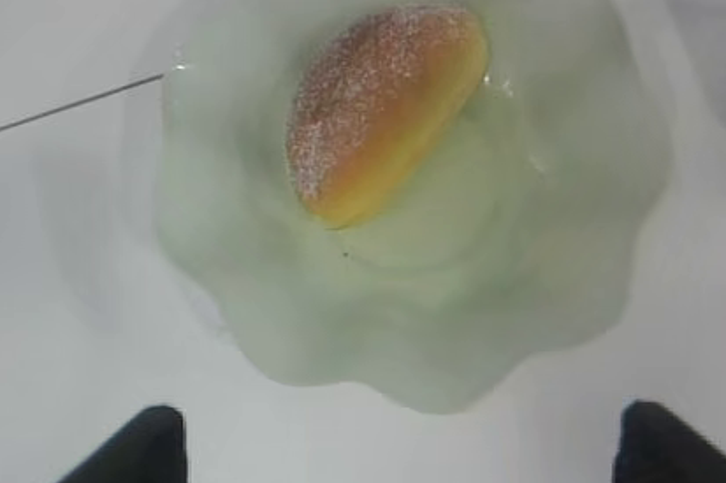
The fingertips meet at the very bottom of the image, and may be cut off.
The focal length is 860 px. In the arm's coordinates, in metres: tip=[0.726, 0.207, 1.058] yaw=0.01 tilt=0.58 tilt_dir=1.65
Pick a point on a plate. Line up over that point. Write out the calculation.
Plate: pixel (245, 322)
Going straight down, the gripper lands at: (418, 434)
Gap right in the picture: about -0.072 m
Gap up in the picture: about 0.046 m
Picture right, in the arm's axes = (cos(yaw), sin(yaw)) = (cos(0.01), sin(0.01)) = (1.000, 0.010)
Picture up, in the arm's axes = (-sin(yaw), cos(yaw)) = (-0.010, 1.000)
Move = gap right * picture right + gap up * picture up = -0.072 * (1.000, 0.010) + 0.046 * (-0.010, 1.000) = (-0.072, 0.045) m
New position = tip + move = (0.726, 0.207) + (-0.072, 0.045) = (0.654, 0.252) m
Distance to move = sqrt((-0.072)^2 + 0.045^2) = 0.085 m
Lined up to begin with (within 0.02 m)? 0.085 >= 0.02, so no
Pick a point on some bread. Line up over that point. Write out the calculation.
Bread: pixel (384, 109)
Going straight down, the gripper lands at: (418, 434)
Gap right in the picture: about -0.014 m
Gap up in the picture: about 0.133 m
Picture right, in the arm's axes = (cos(yaw), sin(yaw)) = (cos(0.01), sin(0.01)) = (1.000, 0.010)
Picture up, in the arm's axes = (-sin(yaw), cos(yaw)) = (-0.010, 1.000)
Move = gap right * picture right + gap up * picture up = -0.014 * (1.000, 0.010) + 0.133 * (-0.010, 1.000) = (-0.015, 0.133) m
New position = tip + move = (0.726, 0.207) + (-0.015, 0.133) = (0.711, 0.340) m
Distance to move = sqrt((-0.015)^2 + 0.133^2) = 0.134 m
Lined up to begin with (within 0.02 m)? 0.134 >= 0.02, so no
